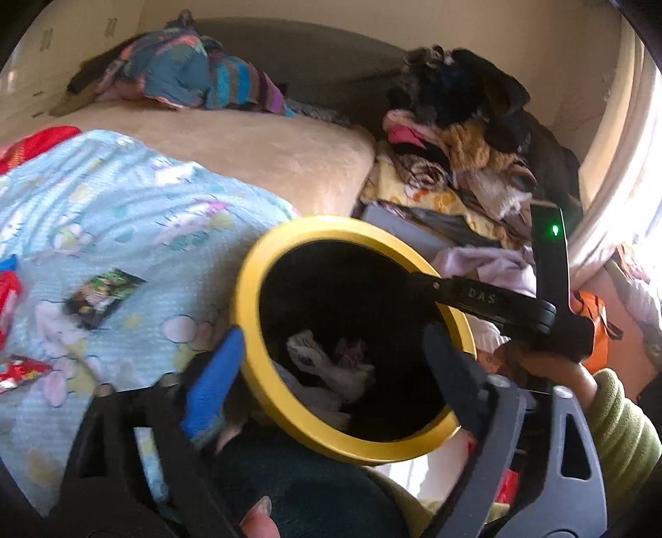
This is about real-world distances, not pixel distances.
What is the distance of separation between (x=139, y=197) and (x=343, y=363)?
39.7 cm

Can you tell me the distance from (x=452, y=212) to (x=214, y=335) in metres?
0.94

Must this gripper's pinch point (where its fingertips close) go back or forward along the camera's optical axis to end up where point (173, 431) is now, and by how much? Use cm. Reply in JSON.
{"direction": "back", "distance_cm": 8.5}

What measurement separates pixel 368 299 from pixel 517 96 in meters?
0.88

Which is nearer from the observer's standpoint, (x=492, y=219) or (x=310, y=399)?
(x=310, y=399)

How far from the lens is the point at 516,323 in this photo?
13.2 centimetres

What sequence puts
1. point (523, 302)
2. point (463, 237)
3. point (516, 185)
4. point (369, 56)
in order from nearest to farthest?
point (523, 302)
point (516, 185)
point (463, 237)
point (369, 56)

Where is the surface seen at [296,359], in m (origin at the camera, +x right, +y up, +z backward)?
(-0.058, -0.160, -0.400)

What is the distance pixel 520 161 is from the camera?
0.70 meters

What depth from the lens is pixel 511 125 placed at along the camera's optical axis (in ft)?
2.01

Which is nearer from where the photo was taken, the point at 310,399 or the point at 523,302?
the point at 523,302

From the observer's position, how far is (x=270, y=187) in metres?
0.44

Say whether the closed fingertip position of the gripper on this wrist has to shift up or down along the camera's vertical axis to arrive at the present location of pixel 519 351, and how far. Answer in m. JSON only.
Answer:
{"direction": "down", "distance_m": 0.032}

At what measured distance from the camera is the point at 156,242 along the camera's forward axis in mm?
243

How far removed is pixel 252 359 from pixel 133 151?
45.6cm

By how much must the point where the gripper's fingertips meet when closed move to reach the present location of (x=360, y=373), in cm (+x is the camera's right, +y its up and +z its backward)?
(4.3, -12.7, -21.7)

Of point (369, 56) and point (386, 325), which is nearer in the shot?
point (386, 325)

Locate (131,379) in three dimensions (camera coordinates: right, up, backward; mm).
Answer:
(-149, -86, -131)

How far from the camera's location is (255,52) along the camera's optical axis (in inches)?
46.75

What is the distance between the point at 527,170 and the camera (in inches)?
26.77

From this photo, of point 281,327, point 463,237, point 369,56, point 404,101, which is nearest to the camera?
point 281,327

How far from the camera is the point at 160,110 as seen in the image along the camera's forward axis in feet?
2.38

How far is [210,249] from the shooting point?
0.834 ft

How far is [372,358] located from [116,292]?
0.34m

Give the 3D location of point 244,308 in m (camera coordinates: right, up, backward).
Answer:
(-0.063, -0.033, -0.176)

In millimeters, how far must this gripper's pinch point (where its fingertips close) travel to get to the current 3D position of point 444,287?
122

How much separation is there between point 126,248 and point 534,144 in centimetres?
124.8
